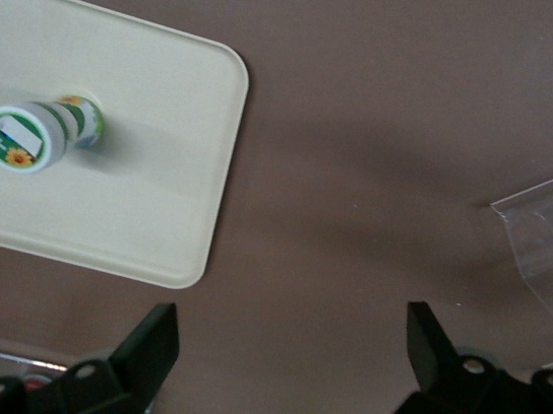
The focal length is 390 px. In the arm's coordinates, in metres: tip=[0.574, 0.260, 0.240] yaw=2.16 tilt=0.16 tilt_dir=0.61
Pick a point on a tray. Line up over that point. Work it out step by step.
Tray: at (163, 221)
Where the gripper would land: (308, 151)
Error right in the picture ≈ -0.157 m
Error up in the picture ≈ -0.073 m
Picture right, in the arm's axes = (cos(yaw), sin(yaw)) = (cos(2.16), sin(2.16)) = (-0.556, 0.831)
Picture up, in the arm's axes = (-sin(yaw), cos(yaw)) = (-0.831, -0.556)
Move = error right × picture right + error up × picture up = -0.157 × (-0.556, 0.831) + (-0.073) × (-0.831, -0.556) = (0.148, -0.090) m
Target = tip + move = (0.574, 0.260) + (0.148, -0.090) = (0.722, 0.170) m
Distance to move = √(0.148² + (-0.090)²) = 0.173 m
Already lined up (within 0.02 m)? 0.173 ≥ 0.02, so no
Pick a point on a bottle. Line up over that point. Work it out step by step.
Bottle: at (40, 134)
Where the gripper would land: (308, 151)
Error right in the picture ≈ -0.207 m
Error up in the picture ≈ 0.040 m
Picture right, in the arm's axes = (cos(yaw), sin(yaw)) = (cos(2.16), sin(2.16)) = (-0.556, 0.831)
Picture up, in the arm's axes = (-sin(yaw), cos(yaw)) = (-0.831, -0.556)
Move = error right × picture right + error up × picture up = -0.207 × (-0.556, 0.831) + 0.040 × (-0.831, -0.556) = (0.082, -0.194) m
Target = tip + move = (0.574, 0.260) + (0.082, -0.194) = (0.656, 0.066) m
Distance to move = √(0.082² + (-0.194)²) = 0.211 m
Already lined up (within 0.02 m)? 0.211 ≥ 0.02, so no
